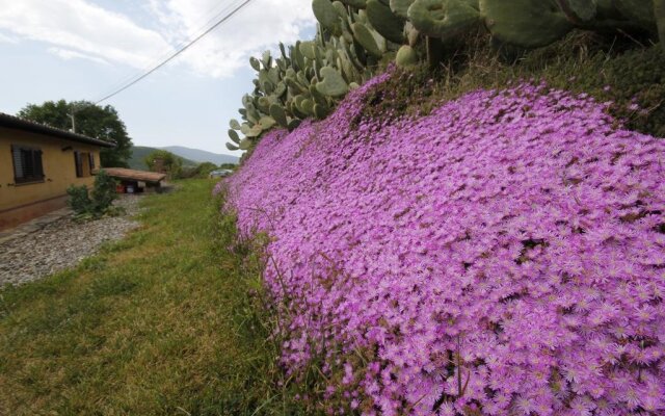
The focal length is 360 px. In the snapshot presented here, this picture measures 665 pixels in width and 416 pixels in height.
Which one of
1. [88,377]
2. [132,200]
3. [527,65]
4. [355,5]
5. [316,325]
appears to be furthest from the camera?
[132,200]

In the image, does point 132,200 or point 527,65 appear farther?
point 132,200

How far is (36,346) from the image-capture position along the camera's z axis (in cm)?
411

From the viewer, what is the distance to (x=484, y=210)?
7.99 ft

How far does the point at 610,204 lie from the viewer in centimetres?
207

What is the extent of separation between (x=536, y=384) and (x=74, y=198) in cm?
1568

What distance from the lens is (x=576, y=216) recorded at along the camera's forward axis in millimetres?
2051

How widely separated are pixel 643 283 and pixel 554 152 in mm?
1288

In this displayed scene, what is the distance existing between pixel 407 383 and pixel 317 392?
0.68 meters

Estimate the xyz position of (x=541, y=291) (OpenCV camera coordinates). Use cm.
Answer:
(106, 42, 181)

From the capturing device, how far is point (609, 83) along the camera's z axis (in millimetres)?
3357

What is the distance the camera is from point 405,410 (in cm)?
174

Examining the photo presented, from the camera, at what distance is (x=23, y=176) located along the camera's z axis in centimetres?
1316

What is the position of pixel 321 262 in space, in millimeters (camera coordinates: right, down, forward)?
(-95, 473, 3121)

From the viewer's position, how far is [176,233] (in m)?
8.66

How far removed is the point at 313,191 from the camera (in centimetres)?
511

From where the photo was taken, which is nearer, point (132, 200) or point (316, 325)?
point (316, 325)

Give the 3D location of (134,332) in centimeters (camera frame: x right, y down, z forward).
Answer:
(-228, 143, 414)

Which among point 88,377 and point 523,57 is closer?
point 88,377

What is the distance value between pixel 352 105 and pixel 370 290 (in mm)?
4750

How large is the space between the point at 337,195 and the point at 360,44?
4728mm

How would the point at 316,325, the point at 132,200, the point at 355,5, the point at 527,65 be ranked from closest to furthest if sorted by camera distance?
the point at 316,325 → the point at 527,65 → the point at 355,5 → the point at 132,200

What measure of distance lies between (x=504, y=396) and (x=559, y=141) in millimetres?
2044
